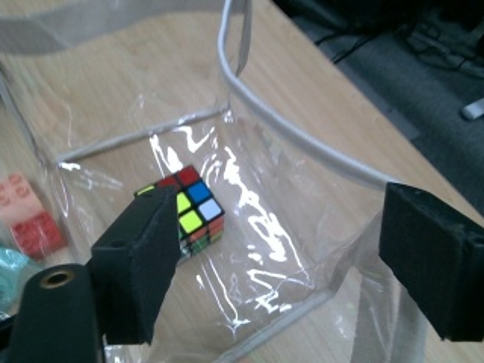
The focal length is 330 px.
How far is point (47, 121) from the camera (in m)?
0.352
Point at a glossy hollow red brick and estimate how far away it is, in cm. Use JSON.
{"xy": [40, 241], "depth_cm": 27.2}
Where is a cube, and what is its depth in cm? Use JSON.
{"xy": [200, 210], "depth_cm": 26.8}
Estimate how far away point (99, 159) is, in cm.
33.9
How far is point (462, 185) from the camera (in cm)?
129.6
